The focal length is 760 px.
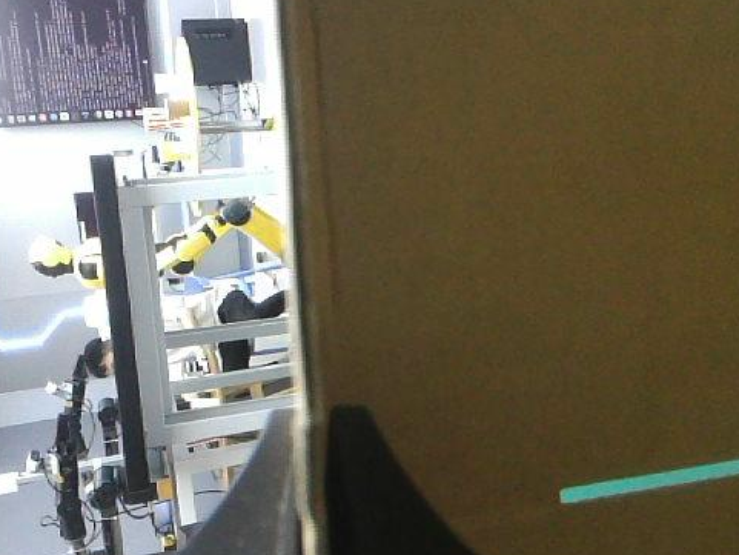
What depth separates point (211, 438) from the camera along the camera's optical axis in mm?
1345

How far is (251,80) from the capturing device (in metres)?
4.198

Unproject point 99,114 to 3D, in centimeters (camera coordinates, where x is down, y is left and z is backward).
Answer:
(-97.7, 161.7, -445.4)

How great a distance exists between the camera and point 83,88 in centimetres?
441.2

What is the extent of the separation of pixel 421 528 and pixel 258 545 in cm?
1.8

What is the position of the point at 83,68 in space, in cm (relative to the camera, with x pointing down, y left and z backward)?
(-123.7, 168.7, -439.3)

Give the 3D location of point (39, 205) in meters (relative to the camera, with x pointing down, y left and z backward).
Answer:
(-0.435, 1.984, -4.465)

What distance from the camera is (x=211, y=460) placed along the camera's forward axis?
4.396 feet

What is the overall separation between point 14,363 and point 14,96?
5.299 feet

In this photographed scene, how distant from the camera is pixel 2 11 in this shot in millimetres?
4250

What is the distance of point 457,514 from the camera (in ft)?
0.501

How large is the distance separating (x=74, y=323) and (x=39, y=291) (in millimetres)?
287

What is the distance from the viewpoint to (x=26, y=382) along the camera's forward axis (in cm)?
461.6

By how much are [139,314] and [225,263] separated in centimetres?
216.4

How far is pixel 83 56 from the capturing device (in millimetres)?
4383

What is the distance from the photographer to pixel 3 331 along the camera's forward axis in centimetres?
454.0
